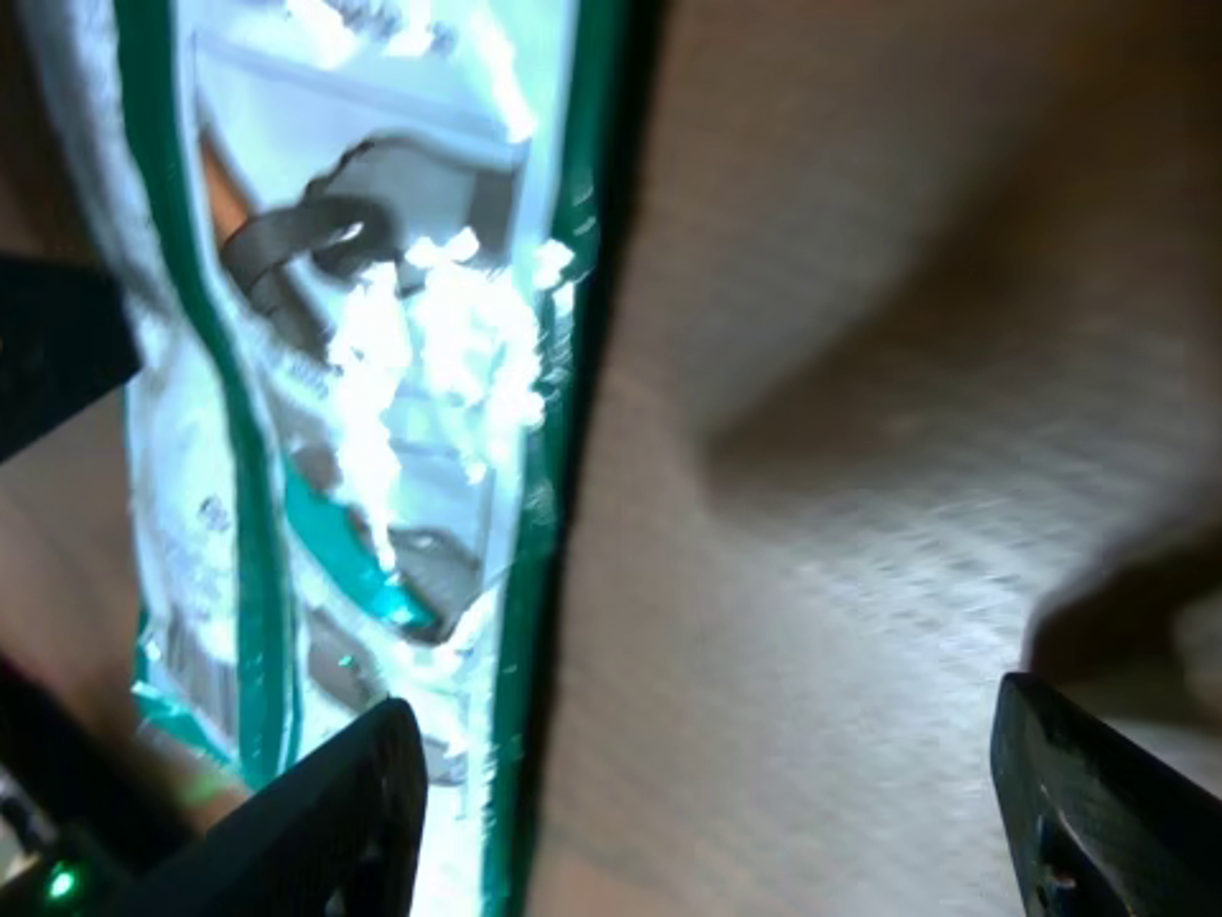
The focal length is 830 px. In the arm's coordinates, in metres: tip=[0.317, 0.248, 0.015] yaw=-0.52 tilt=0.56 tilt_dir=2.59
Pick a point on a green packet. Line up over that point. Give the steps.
Green packet: pixel (342, 151)
Spot straight below the gripper: (793, 635)
Error right in the image ≈ -0.076 m
Error up in the image ≈ 0.062 m
Image right, in the arm's axes = (cos(yaw), sin(yaw)) = (cos(-0.52), sin(-0.52)) = (0.868, -0.497)
Image up, in the arm's axes = (-sin(yaw), cos(yaw)) = (0.497, 0.868)
Move = error right × image right + error up × image up = -0.076 × (0.868, -0.497) + 0.062 × (0.497, 0.868) = (-0.035, 0.092) m
Goal = tip + move = (0.317, 0.248) + (-0.035, 0.092) = (0.282, 0.340) m
Distance to move = √((-0.035)² + 0.092²) = 0.098 m
Lined up already (within 0.02 m)? 0.098 ≥ 0.02, so no
